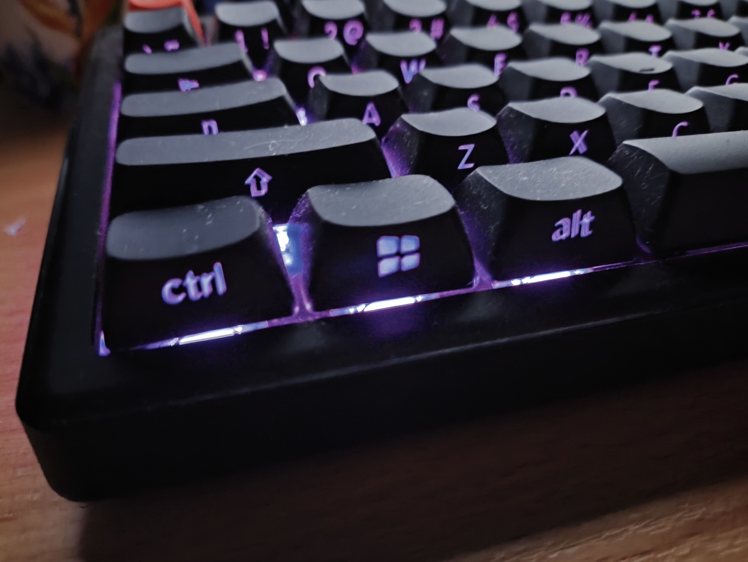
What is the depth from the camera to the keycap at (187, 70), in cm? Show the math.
Edges: (123, 76), (250, 61)
Physical size across the view ≈ 2.5 cm
Apparent size = √((250 − 123)² + (76 − 61)²) = 128 px
Focal length ≈ 540 px
Depth = focal length × physical size / apparent size = 540 × 2.5 / 128 = 10.5 cm
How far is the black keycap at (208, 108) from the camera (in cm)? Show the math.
Edges: (118, 120), (292, 99)
Physical size across the view ≈ 3.0 cm
Apparent size = √((292 − 118)² + (120 − 99)²) = 175 px
Depth = focal length × physical size / apparent size = 540 × 3.0 / 175 = 9.3 cm
